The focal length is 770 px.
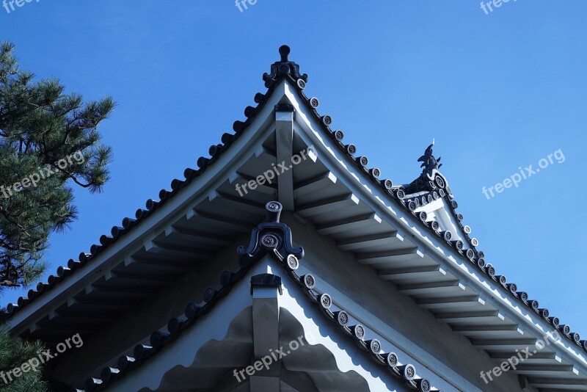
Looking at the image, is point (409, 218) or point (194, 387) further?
point (409, 218)

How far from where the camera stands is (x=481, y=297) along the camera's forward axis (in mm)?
10000

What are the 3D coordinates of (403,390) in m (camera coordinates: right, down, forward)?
(1.03, 1.83, 7.21)

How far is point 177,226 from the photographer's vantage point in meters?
9.44

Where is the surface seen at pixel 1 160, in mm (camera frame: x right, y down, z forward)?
(-3119, -380, 8172)

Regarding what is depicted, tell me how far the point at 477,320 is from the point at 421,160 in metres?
3.02

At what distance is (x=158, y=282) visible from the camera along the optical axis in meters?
10.5

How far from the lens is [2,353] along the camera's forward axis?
697 centimetres

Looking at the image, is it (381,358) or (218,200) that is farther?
(218,200)

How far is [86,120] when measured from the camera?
30.8 ft

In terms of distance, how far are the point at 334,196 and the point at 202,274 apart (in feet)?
7.72

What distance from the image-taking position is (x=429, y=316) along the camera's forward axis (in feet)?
35.2

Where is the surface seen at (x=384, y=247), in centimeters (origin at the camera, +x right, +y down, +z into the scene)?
(115, 66, 976)

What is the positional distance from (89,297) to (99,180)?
1699mm

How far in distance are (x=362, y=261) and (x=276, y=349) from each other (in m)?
3.41

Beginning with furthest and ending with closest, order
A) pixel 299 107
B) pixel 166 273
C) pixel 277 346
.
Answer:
pixel 166 273, pixel 299 107, pixel 277 346

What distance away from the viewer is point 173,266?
10273 millimetres

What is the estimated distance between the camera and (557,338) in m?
10.5

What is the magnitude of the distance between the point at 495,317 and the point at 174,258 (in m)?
4.35

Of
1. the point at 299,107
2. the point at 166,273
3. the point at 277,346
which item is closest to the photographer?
the point at 277,346

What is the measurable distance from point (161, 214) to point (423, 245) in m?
3.24

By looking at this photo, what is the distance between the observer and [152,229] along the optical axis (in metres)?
9.38

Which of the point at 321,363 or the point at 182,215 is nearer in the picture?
the point at 321,363
